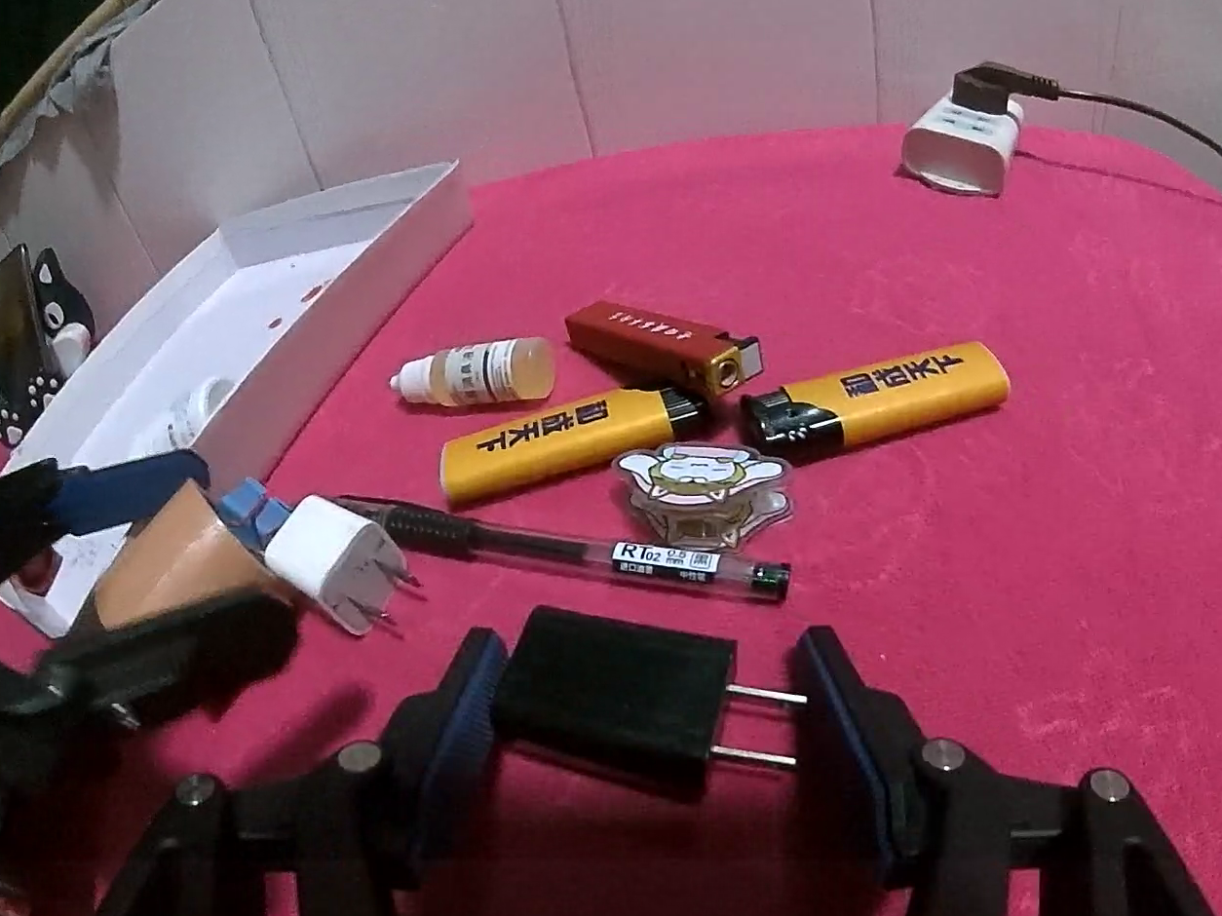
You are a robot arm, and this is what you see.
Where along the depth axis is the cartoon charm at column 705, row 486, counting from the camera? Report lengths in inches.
5.5 inches
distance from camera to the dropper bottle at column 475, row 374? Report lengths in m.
0.187 meters
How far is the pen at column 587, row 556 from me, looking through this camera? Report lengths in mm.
146 millimeters
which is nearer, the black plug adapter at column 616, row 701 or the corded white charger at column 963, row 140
the black plug adapter
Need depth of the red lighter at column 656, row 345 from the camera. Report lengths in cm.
16.9 centimeters
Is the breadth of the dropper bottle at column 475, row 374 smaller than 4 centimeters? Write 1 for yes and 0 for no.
1
